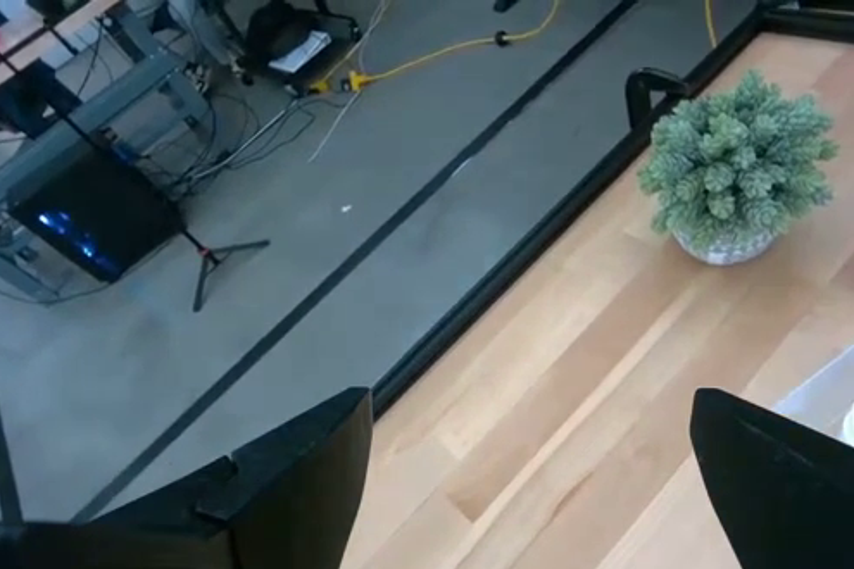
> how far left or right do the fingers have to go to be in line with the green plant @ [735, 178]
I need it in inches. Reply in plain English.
The lateral offset of the green plant @ [735, 178] from the gripper fingertips is 7.8 inches to the right.
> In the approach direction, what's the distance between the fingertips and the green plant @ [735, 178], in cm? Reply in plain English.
The forward distance from the fingertips along the gripper's axis to the green plant @ [735, 178] is 34.0 centimeters.
